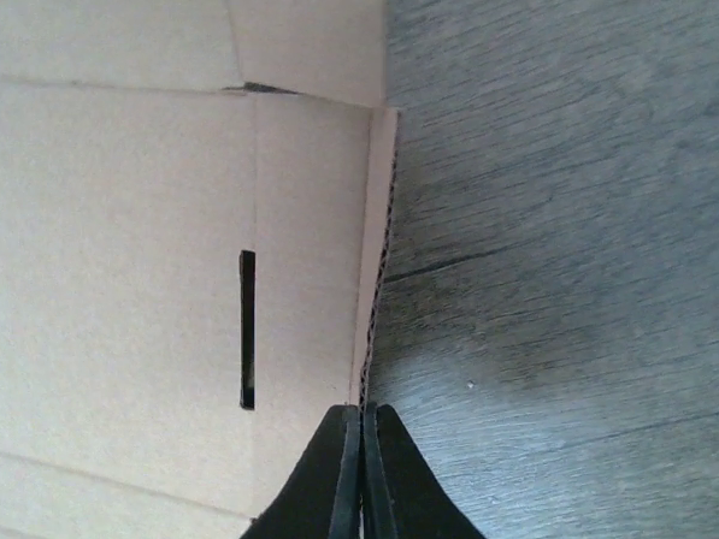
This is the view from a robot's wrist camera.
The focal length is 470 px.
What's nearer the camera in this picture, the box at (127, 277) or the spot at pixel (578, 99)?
I'd say the spot at pixel (578, 99).
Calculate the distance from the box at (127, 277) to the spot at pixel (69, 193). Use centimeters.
approx 3.4cm
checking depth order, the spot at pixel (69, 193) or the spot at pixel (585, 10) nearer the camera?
The spot at pixel (585, 10) is the nearer one.
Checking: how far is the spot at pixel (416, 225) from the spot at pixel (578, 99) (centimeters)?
The distance is about 5.2cm.
